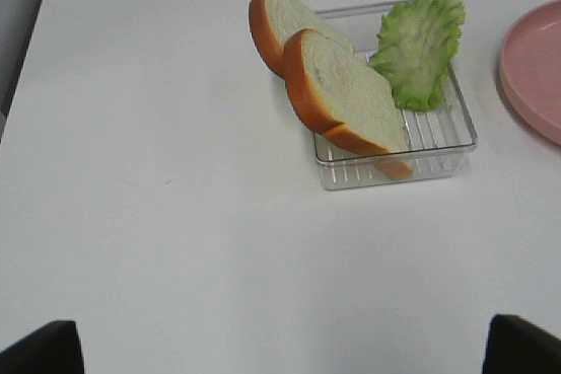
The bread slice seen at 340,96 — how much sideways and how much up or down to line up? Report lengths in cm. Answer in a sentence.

Aligning the claw with the bread slice seen at 340,96 in the gripper's own frame takes 4.9 cm to the right and 2.4 cm up.

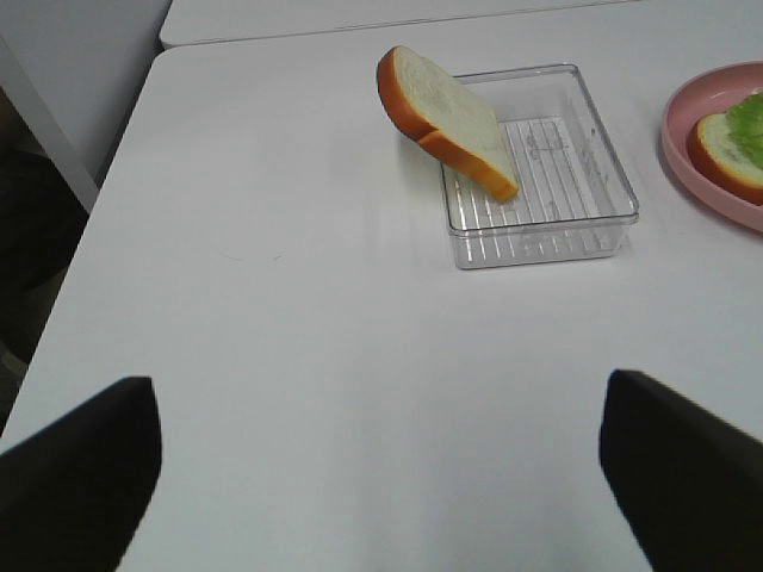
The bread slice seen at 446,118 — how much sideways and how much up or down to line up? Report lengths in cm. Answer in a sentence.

Aligning the claw with the bread slice seen at 446,118 in the gripper's own frame takes 5.6 cm to the right and 1.4 cm up.

